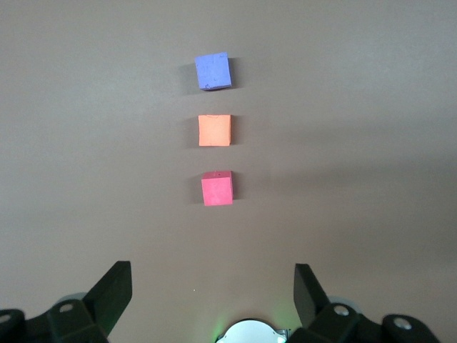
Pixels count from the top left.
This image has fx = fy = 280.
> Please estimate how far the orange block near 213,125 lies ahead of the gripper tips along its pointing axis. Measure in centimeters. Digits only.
40.2
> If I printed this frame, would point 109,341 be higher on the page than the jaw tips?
no
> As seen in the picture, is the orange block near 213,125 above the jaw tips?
yes
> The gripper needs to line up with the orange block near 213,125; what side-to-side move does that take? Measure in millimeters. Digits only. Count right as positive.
-26
